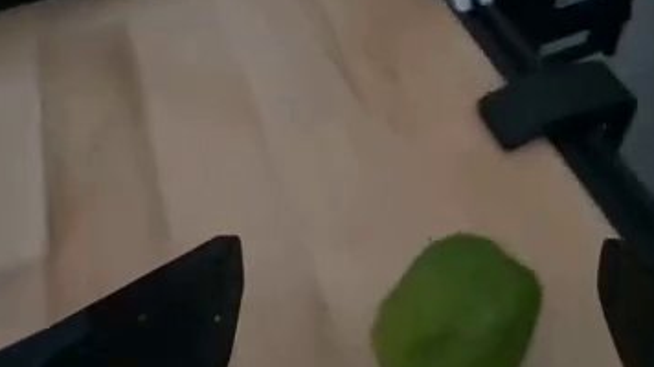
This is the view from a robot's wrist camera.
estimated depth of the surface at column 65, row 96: 28 centimeters
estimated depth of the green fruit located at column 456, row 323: 15 centimeters
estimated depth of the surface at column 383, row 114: 24 centimeters
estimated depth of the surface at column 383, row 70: 25 centimeters
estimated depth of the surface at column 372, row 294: 20 centimeters
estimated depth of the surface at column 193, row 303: 9 centimeters
